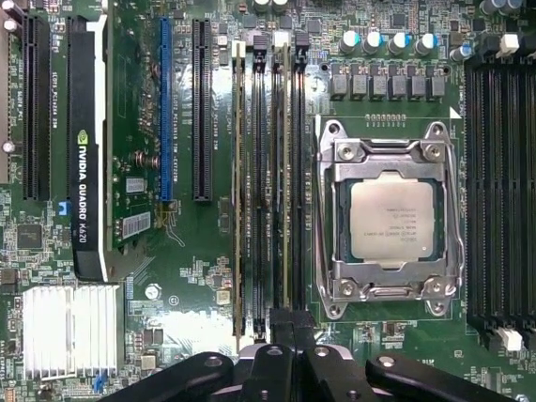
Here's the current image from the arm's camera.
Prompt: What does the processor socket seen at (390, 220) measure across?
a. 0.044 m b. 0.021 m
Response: a

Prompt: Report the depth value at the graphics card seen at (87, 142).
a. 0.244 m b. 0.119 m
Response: b

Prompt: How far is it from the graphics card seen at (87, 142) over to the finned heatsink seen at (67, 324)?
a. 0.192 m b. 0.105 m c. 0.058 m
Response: b

